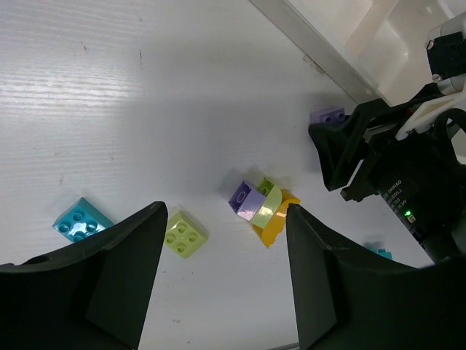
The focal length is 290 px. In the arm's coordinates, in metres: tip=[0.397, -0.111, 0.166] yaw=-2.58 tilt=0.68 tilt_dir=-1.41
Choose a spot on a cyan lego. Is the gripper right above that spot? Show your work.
Cyan lego: pixel (81, 222)
Spot straight below the gripper: (183, 156)
Gap right in the picture ≈ -0.097 m
Gap up in the picture ≈ -0.053 m
Picture right, in the arm's axes = (cos(yaw), sin(yaw)) = (cos(-2.58), sin(-2.58)) = (-0.846, -0.533)
Picture up, in the arm's axes = (-sin(yaw), cos(yaw)) = (0.533, -0.846)
Move = gap right * picture right + gap up * picture up = -0.097 * (-0.846, -0.533) + (-0.053) * (0.533, -0.846) = (0.054, 0.097) m
New position = tip + move = (0.397, -0.111) + (0.054, 0.097) = (0.451, -0.014) m
Length of the move = sqrt(0.054^2 + 0.097^2) = 0.111 m
Lined up (within 0.02 m)? 0.111 >= 0.02, so no
